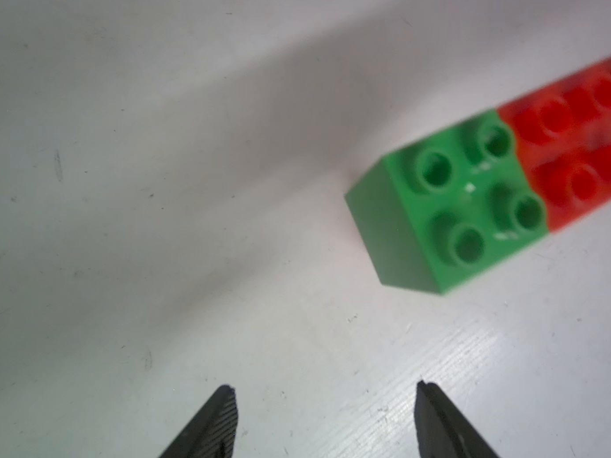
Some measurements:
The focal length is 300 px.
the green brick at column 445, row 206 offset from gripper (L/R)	0.025 meters right.
